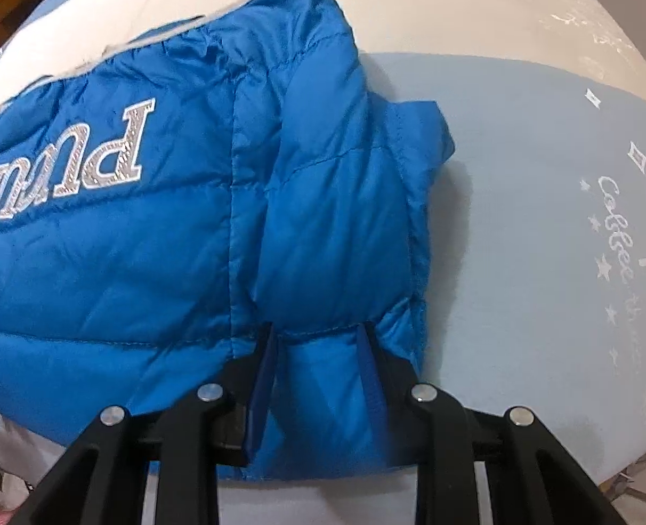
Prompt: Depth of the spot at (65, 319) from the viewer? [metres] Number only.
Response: 0.118

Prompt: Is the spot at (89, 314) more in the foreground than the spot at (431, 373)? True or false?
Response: True

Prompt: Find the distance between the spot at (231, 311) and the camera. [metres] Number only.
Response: 0.121

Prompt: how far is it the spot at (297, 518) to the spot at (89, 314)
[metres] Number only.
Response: 0.143

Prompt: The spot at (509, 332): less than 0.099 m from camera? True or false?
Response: False

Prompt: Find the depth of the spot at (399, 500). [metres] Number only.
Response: 0.130

